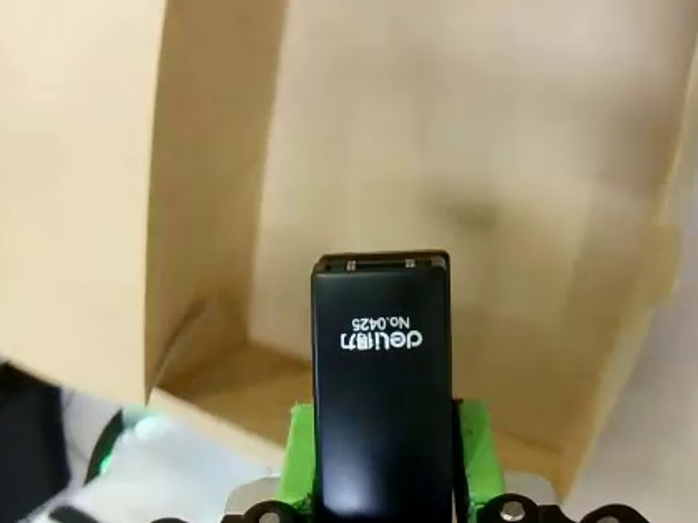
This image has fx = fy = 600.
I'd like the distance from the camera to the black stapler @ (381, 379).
Somewhere near 11.5cm.

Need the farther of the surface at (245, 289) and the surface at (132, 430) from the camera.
The surface at (132, 430) is the farther one.

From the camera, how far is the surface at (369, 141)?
The camera is 27.6cm from the surface at (369, 141).

